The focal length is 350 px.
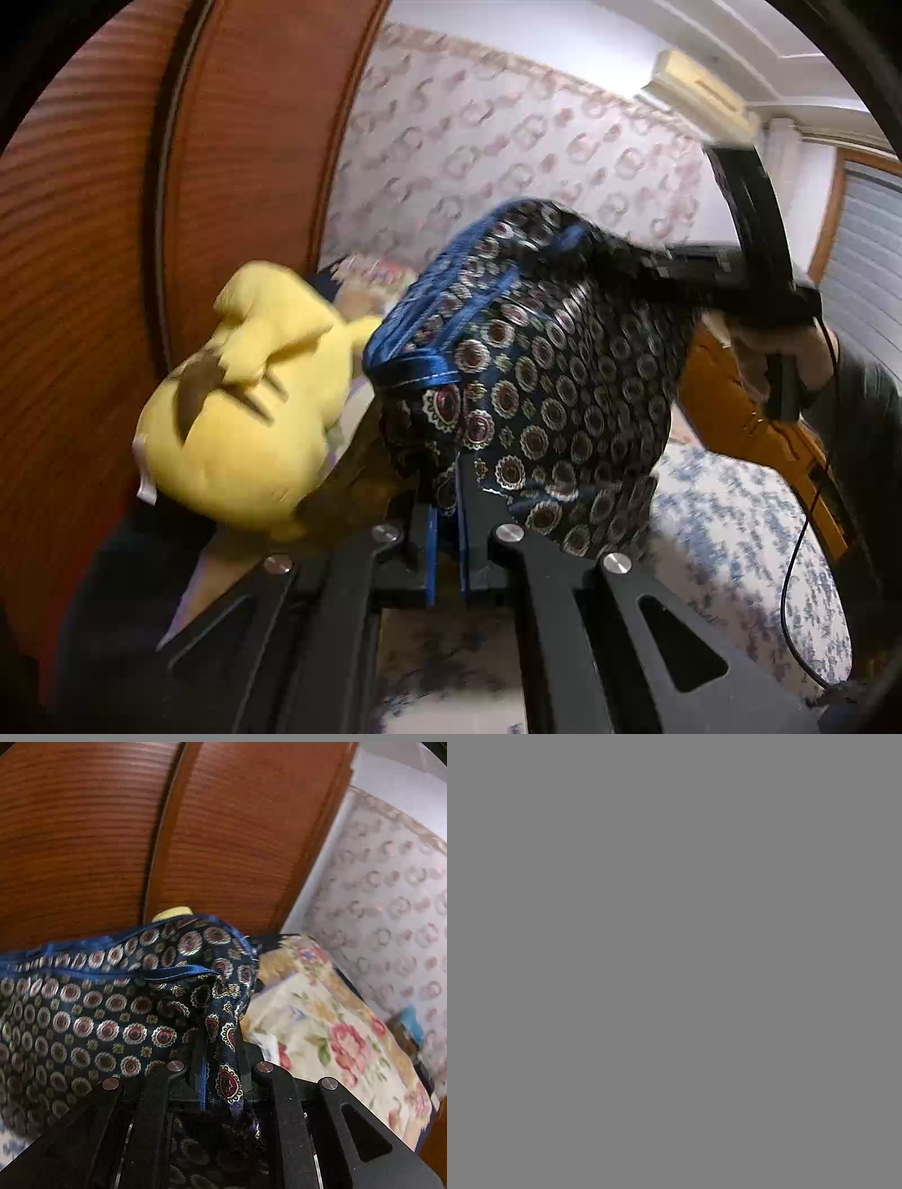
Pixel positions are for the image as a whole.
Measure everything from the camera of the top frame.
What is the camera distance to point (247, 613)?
0.159ft

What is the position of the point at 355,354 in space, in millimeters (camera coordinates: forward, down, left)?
(583, -35, 156)

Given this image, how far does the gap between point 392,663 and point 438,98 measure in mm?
2154

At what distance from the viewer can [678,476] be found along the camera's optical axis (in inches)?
12.98

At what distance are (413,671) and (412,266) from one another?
2.06 meters

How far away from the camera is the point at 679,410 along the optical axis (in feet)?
3.87

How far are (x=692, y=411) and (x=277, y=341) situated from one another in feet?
6.66

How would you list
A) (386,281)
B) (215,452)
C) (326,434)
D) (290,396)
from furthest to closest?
(386,281) → (326,434) → (290,396) → (215,452)

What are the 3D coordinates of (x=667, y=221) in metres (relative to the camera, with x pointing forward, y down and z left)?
(1.701, -0.976, -1.389)

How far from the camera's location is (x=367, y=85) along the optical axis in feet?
4.66

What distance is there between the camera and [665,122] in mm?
1368

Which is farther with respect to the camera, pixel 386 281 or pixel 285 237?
pixel 386 281

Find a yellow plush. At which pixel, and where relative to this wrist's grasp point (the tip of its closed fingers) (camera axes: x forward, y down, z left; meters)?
(249, 407), offset (0.206, 0.000, 0.216)

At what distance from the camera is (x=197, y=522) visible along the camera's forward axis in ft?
1.14

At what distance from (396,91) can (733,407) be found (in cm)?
246.0

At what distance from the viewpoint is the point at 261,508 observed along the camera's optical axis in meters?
0.31

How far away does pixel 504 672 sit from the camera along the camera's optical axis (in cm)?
14.1

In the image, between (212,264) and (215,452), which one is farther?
(212,264)
